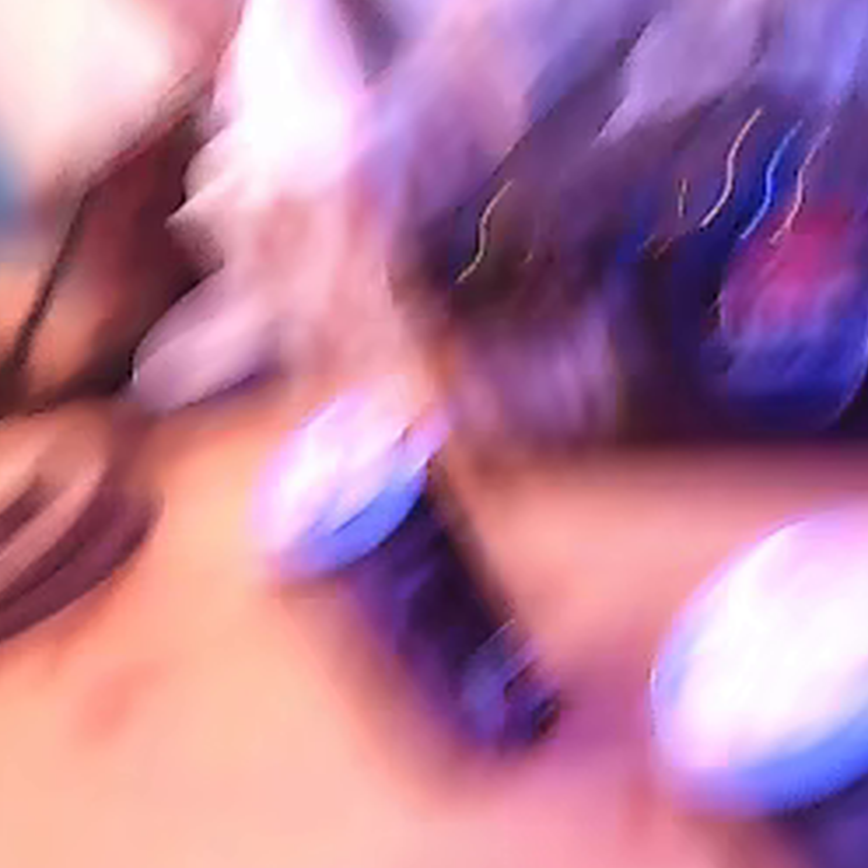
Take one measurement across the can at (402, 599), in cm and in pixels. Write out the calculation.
True span ≈ 11.3 cm
Endpoints: (318, 415), (466, 740)
Span in the image = √((466 - 318)² + (740 - 415)²) = 357 px
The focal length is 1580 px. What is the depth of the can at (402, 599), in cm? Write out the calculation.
Distance = focal length × true span / span in the image = 1580 × 11.3 / 357 = 50.0 cm
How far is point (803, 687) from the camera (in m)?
0.30
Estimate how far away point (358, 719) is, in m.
0.58
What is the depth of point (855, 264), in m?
0.50
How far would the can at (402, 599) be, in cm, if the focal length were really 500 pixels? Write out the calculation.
Distance = focal length × true span / span in the image = 500 × 11.3 / 357 = 15.8 cm
